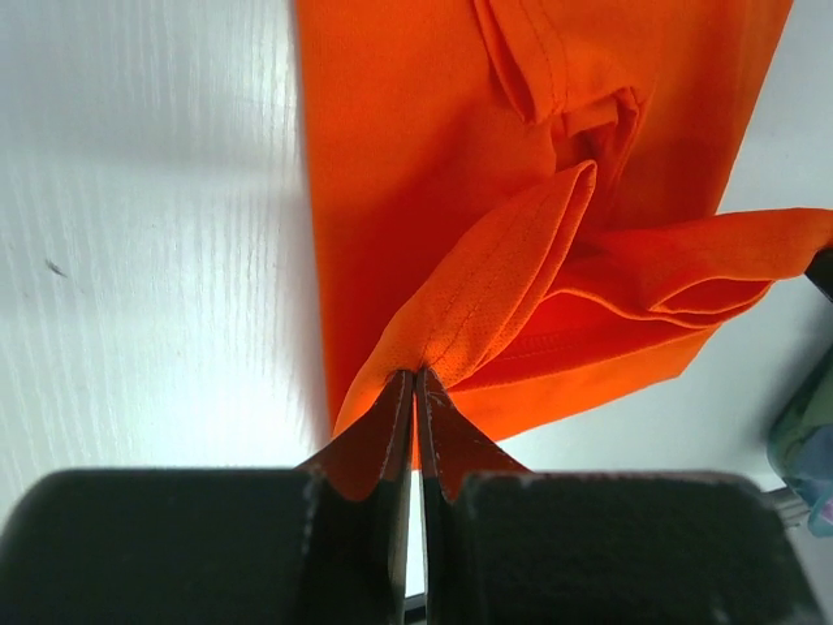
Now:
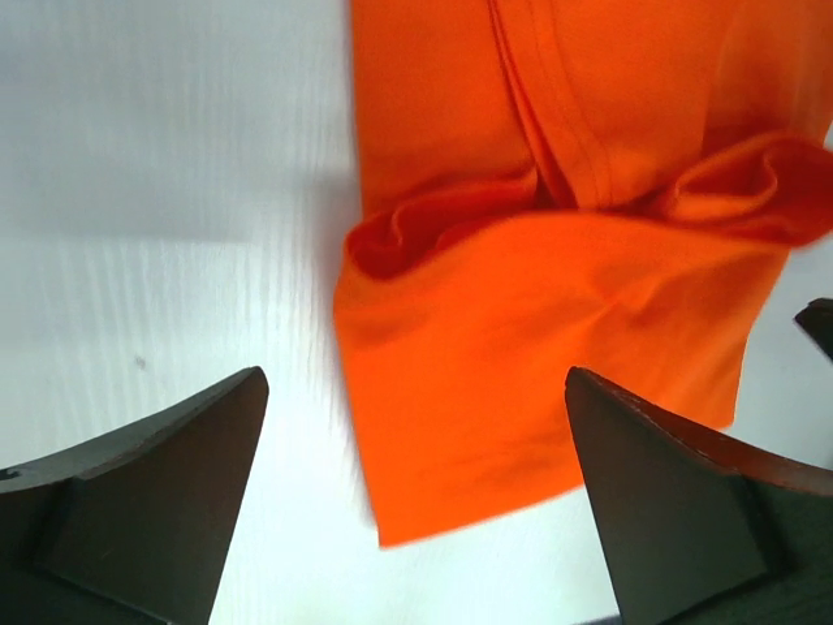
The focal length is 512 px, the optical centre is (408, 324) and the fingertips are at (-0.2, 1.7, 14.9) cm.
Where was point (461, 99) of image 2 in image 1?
out of view
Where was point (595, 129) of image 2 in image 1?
[552, 18]
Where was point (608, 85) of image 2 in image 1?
out of view
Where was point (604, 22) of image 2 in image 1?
out of view
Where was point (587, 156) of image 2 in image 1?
[543, 48]
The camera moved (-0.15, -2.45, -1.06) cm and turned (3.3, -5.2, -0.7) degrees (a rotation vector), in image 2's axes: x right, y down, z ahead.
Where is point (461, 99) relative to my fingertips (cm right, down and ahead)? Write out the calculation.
In image 1: out of view, so can't triangulate
Estimated depth ≈ 17.8 cm
Right of the camera = (x - centre x) × depth / focal length = (461 - 408) × 17.8 / 512 = 1.8 cm
Down from the camera = (y - centre y) × depth / focal length = (99 - 324) × 17.8 / 512 = -7.8 cm
From the fingertips = (right, down, depth) - fingertips = (1.8, -7.8, 17.8) - (-0.2, 1.7, 14.9) = (2.0, -9.5, 2.9) cm
Would the fingertips close on that exact spot? no
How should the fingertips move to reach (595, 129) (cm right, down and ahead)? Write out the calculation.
In image 1: (552, 18)
Lens distortion: small
Corrected for the turn = (552, 18) rotated by (-3.3, 5.2, 0.7) degrees = (602, 50)
Disparity in y = 50 - 129 = -79 px
Pixels from centre = 50 - 324 = -274 px
Depth = (focal length × move down - pixels from centre × move ahead) / disparity = (512 × (-2.45) - (-274) × (-1.06)) / (-79) = (-1254.4 - 290.44) / (-79) = -1544.84 / (-79) = 19.6 cm
Right of the camera ≈ 7.3 cm
Down from the camera ≈ -7.6 cm
From the fingertips = (right, down, depth) - fingertips = (7.3, -7.6, 19.6) - (-0.2, 1.7, 14.9) = (7.5, -9.3, 4.7) cm
Would the fingertips close on that exact spot? no
